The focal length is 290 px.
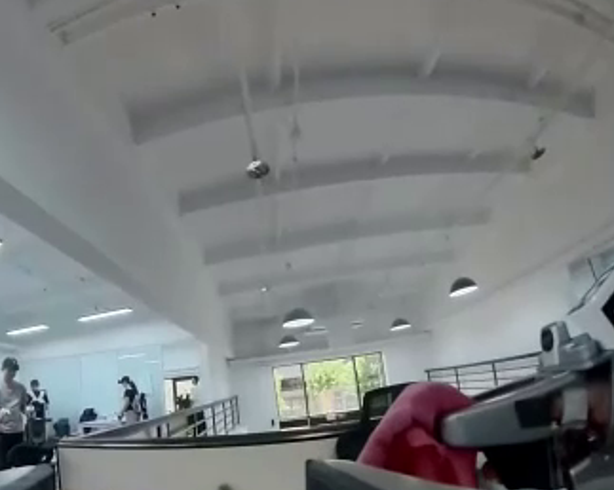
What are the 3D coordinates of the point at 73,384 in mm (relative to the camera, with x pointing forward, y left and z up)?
(3903, 4539, -2646)

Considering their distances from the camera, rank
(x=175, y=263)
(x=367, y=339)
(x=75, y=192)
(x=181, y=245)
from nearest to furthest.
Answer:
(x=75, y=192), (x=175, y=263), (x=181, y=245), (x=367, y=339)

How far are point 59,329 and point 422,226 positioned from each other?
25.128 ft

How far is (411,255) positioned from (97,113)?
614.2cm

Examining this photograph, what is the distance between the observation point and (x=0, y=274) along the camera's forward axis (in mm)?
2934

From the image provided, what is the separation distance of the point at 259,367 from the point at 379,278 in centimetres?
341.0

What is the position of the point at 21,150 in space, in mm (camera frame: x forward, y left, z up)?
(950, 1256, 572)

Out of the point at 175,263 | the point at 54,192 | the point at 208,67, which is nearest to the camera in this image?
the point at 54,192

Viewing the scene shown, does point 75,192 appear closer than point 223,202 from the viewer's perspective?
Yes

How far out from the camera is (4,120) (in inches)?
33.44

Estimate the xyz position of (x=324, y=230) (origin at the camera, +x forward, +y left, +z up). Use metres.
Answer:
(5.383, -0.299, 0.250)

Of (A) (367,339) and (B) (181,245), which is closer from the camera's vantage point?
(B) (181,245)

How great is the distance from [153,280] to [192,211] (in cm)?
152.9

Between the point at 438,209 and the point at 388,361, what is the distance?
3268 millimetres

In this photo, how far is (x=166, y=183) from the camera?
10.897 feet

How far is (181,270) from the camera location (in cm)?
350.2

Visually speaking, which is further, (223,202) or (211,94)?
(223,202)

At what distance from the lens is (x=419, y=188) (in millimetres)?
4990

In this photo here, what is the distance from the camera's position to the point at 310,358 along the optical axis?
20.016 feet

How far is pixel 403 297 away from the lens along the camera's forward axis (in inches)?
281.56

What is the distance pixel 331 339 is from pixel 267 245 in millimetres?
2728

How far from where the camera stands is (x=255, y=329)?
20.541ft

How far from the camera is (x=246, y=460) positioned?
2.916 feet
